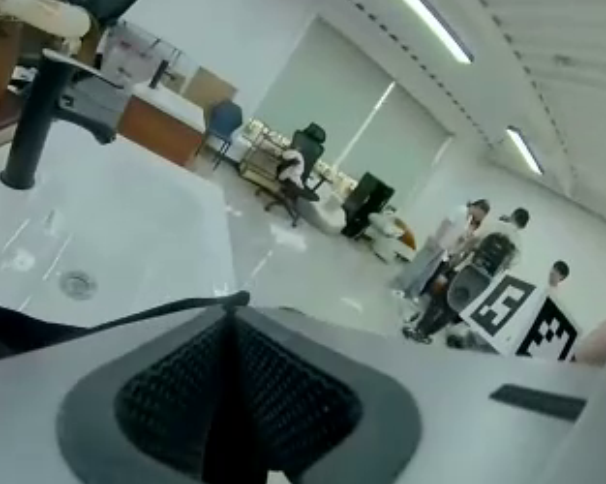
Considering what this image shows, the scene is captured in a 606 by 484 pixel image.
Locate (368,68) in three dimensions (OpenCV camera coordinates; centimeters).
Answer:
(113.3, -258.2, 404.3)

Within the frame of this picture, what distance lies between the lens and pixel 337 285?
3.15m

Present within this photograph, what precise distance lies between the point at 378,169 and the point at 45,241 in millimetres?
5263

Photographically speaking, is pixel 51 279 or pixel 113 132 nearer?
pixel 51 279

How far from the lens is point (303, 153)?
3643mm

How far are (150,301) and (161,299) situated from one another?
0.061 feet

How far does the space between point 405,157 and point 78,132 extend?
17.835ft

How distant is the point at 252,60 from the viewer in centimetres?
329.8

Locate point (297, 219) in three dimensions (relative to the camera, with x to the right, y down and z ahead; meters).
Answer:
(-0.071, -0.286, 3.862)

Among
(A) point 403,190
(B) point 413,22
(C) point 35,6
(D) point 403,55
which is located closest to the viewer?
(C) point 35,6

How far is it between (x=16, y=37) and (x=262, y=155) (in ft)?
12.15

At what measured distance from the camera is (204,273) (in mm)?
448

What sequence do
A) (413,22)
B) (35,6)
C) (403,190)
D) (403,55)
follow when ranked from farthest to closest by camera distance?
(403,190)
(403,55)
(413,22)
(35,6)

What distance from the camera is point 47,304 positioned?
0.22 m

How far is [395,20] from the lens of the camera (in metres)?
3.25

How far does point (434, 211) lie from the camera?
5.61 metres

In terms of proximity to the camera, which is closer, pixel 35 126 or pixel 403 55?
pixel 35 126

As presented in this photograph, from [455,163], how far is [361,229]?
2.46m

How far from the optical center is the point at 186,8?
8.388ft

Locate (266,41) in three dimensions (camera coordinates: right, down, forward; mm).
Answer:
(-375, -2592, 3208)

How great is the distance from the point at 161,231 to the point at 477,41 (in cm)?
375.1

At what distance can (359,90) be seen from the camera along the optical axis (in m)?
4.19

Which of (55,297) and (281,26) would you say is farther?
(281,26)
